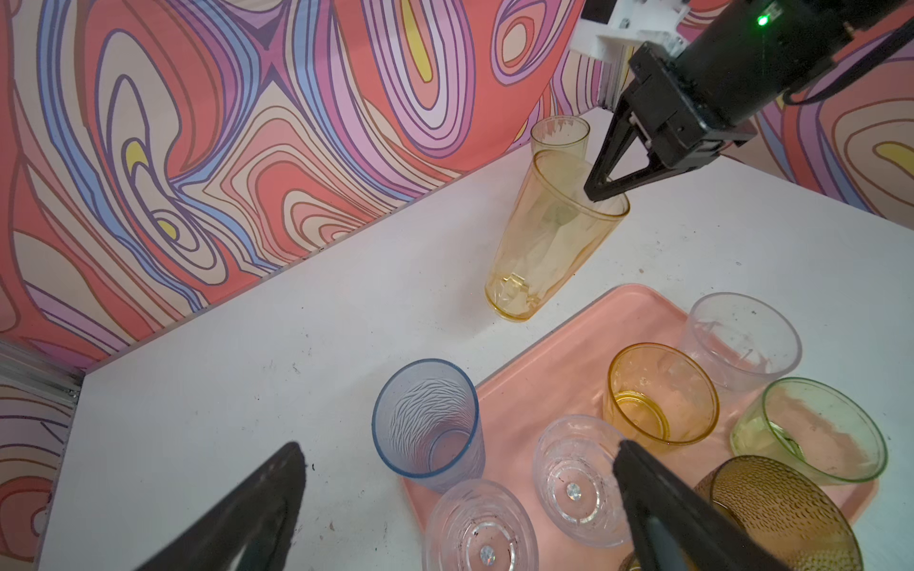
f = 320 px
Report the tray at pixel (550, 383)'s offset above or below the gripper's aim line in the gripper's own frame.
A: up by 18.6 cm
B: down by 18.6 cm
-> B
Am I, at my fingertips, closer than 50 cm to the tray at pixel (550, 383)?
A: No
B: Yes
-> B
